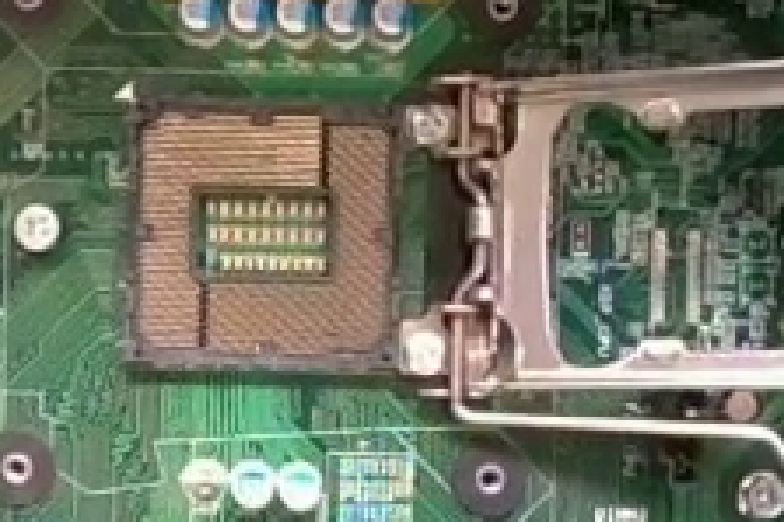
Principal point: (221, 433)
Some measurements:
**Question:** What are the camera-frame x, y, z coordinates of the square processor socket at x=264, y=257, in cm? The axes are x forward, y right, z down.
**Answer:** (22.0, 0.7, -2.8)

